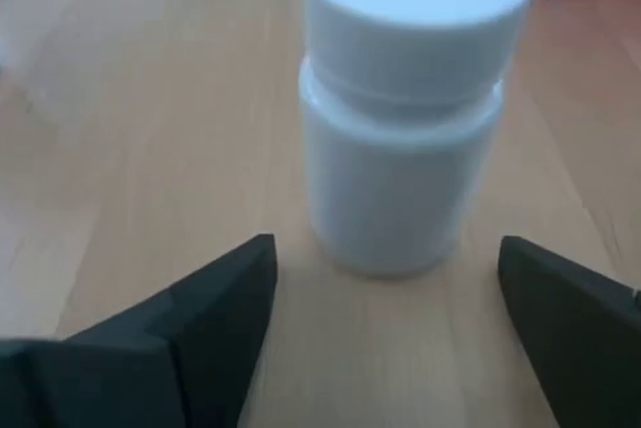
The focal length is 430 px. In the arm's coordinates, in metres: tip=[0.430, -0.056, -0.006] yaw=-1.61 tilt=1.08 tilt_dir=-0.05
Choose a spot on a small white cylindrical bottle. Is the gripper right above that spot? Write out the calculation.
Small white cylindrical bottle: at (414, 17)
Spot straight below the gripper: (391, 266)
Offset right in the image ≈ -0.003 m
Offset up in the image ≈ 0.000 m
Image right, in the arm's axes = (cos(yaw), sin(yaw)) = (cos(-1.61), sin(-1.61)) = (-0.039, -0.999)
Image up, in the arm's axes = (-sin(yaw), cos(yaw)) = (0.999, -0.039)
Move = offset right × image right + offset up × image up = -0.003 × (-0.039, -0.999) + 0.000 × (0.999, -0.039) = (0.000, 0.003) m
New position = tip + move = (0.430, -0.056) + (0.000, 0.003) = (0.430, -0.053) m
Distance to move = √(0.000² + 0.003²) = 0.003 m
Lined up (within 0.02 m)? 0.003 < 0.02, so yes
